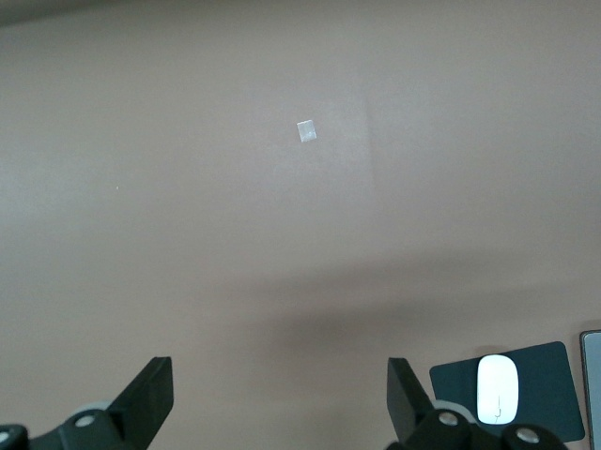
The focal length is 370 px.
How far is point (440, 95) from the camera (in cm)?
52.9
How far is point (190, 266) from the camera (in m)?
0.60
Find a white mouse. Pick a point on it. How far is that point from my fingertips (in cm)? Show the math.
Where the fingertips would meet: at (280, 366), depth ≈ 16.4 cm
White mouse: at (498, 370), depth ≈ 54.4 cm
Ahead = object depth − fingertip depth = 54.4 − 16.4 = 38.0 cm
Right of the fingertips ≈ 30.4 cm
Down from the fingertips ≈ 15.2 cm
Straight-line distance = √(ahead² + right² + down²) = √(38.0² + 30.4² + 15.2²) = 51.0 cm
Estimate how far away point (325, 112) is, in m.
0.55
